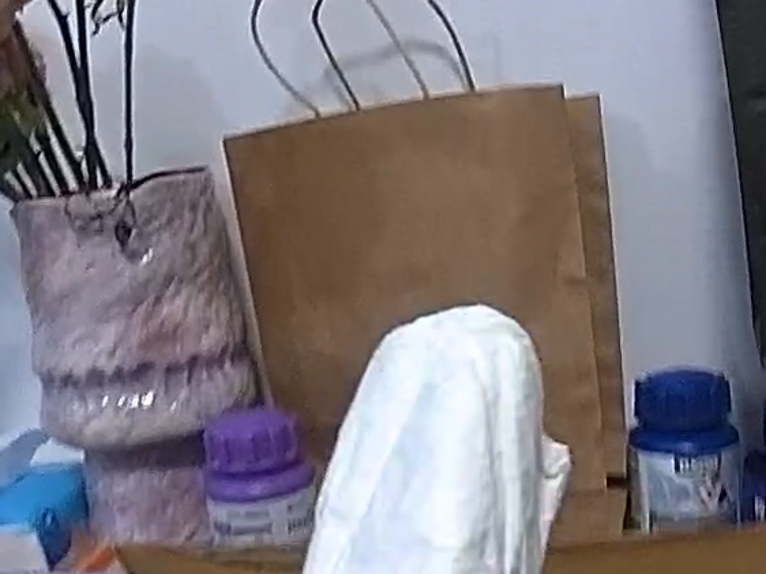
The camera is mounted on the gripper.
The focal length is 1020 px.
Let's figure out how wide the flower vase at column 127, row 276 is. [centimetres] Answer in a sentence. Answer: Measured across, the flower vase at column 127, row 276 comes to 12.4 cm.
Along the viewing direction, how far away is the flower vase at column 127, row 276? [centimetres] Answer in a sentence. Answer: Relative to the camera, the flower vase at column 127, row 276 sits at a depth of 53.5 cm.
